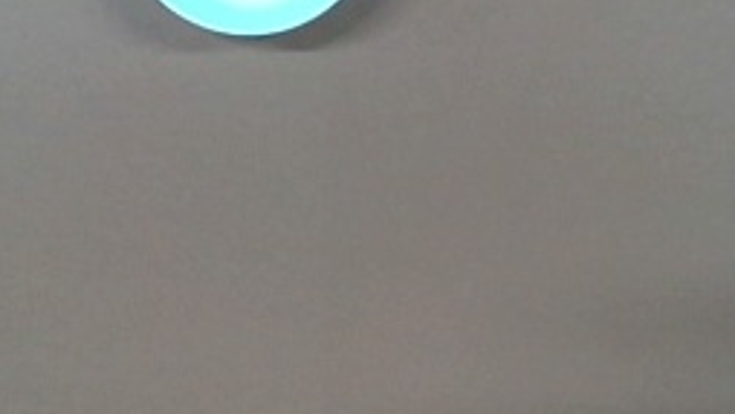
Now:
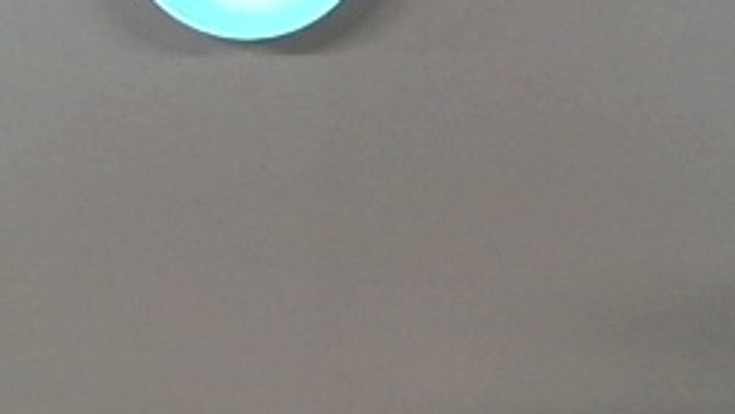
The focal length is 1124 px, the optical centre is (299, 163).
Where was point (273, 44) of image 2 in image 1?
[275, 40]
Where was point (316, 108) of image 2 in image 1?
[318, 104]
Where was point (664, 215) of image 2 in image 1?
[665, 212]
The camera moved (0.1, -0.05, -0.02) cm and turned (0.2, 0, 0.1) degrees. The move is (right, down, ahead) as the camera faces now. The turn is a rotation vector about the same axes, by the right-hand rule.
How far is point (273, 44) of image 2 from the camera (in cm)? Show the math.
In image 1: (275, 40)
Lens distortion: small
With the camera's turn undone = (275, 40) rotated by (-0.2, 0, -0.1) degrees = (275, 44)
Disparity in x = 275 - 273 = 2 px, too small to triangulate
Estimated depth ≈ 55.7 cm
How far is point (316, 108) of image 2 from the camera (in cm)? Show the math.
In image 1: (318, 104)
Lens distortion: small
With the camera's turn undone = (318, 104) rotated by (-0.2, 0, -0.1) degrees = (318, 108)
Disparity in x = 318 - 316 = 2 px, too small to triangulate
Estimated depth ≈ 56.0 cm
